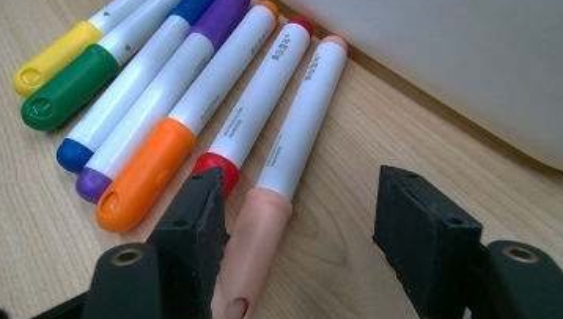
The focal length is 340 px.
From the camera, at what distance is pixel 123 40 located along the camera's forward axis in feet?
0.539

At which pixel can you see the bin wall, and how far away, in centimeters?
(489, 57), 12.0 centimeters

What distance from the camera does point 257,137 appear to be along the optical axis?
0.149 m

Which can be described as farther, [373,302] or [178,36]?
[178,36]

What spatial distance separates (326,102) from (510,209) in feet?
0.267

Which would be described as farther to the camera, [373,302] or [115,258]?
[373,302]

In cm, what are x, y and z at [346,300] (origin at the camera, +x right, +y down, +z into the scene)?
(2.2, 4.7, 11.3)

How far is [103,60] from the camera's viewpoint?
15.7cm

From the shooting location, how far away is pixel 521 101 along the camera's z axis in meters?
0.122

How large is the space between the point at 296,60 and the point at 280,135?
0.149ft

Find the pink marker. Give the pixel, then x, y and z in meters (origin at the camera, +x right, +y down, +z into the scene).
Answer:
[296, 137], at (0.006, -0.008, 0.132)

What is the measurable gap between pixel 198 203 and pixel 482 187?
113 millimetres

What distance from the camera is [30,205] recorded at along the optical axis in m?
0.133

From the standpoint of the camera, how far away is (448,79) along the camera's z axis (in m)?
0.137

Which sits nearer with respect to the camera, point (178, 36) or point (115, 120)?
point (115, 120)

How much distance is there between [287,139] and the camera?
131mm

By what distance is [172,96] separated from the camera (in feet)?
0.480

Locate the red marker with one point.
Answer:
(257,98)

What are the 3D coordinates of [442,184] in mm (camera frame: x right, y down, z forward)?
(63, 10, 136)

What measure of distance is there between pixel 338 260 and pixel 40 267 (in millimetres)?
108
